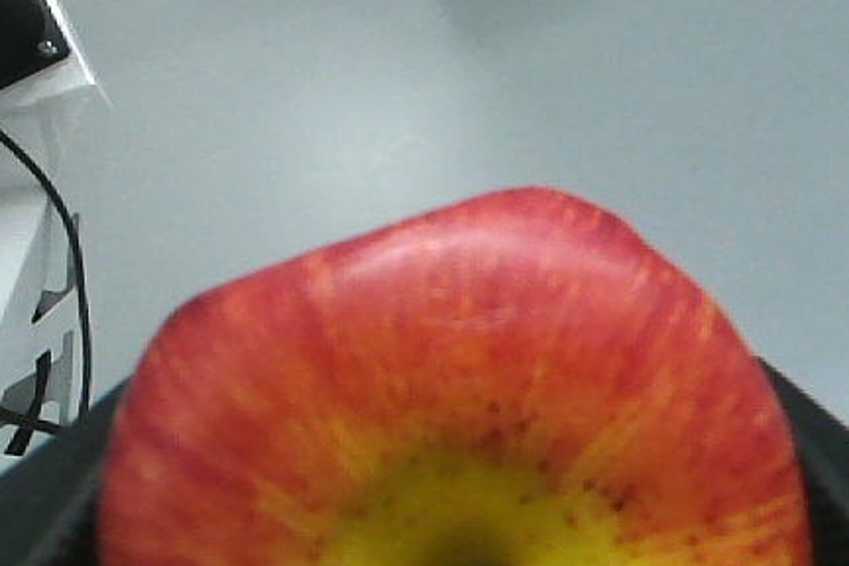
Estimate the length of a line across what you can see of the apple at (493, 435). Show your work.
Actual size: about 6.4 cm
Opposite edges: (113, 435), (791, 435)
Size in pixels = 791 - 113 = 678 px
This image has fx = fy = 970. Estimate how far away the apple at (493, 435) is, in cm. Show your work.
Distance from the camera = focal length * actual size / size in pixels = 970 * 6.4 / 678 = 9.2 cm
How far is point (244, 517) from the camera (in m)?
0.084
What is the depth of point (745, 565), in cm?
8.6
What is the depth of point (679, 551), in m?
0.086
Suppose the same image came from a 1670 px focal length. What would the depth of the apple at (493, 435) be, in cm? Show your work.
Distance from the camera = focal length * actual size / size in pixels = 1670 * 6.4 / 678 = 15.8 cm
